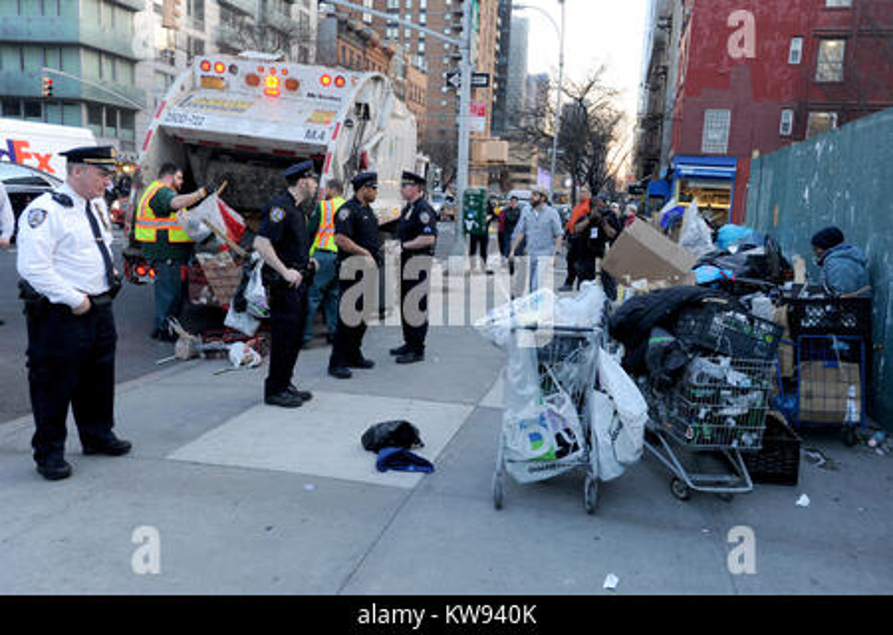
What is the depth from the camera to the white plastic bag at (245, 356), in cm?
732.0
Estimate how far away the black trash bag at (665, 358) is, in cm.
442.2
